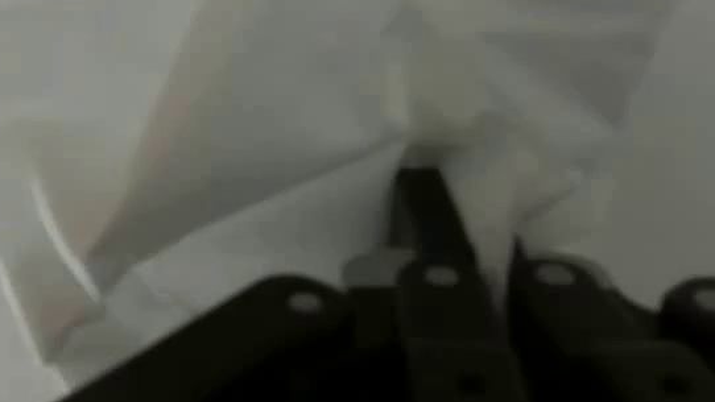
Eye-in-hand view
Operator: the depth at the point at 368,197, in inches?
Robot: ~6.7 in.
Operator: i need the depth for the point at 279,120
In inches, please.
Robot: ~6.5 in.
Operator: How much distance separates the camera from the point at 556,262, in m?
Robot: ~0.134 m.
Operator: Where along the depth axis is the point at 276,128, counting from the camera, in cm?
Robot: ~16.6 cm.
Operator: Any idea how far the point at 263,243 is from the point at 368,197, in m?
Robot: ~0.021 m.
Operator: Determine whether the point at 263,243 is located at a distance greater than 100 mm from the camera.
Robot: Yep.
